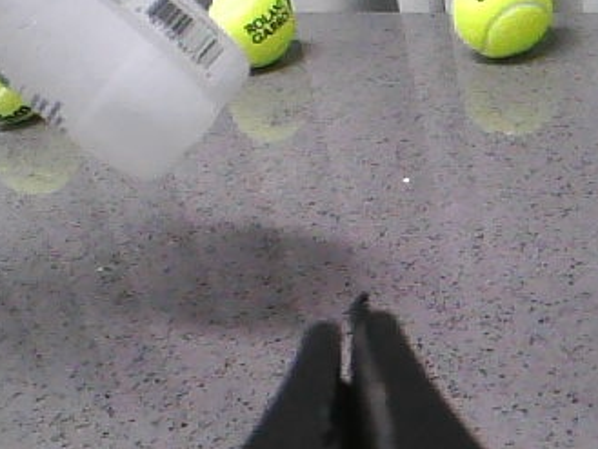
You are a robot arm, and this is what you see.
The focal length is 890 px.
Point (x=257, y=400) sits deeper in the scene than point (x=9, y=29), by 0.052 meters.
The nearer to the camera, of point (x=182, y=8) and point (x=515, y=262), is point (x=182, y=8).
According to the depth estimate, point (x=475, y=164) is 0.504 meters from the camera.
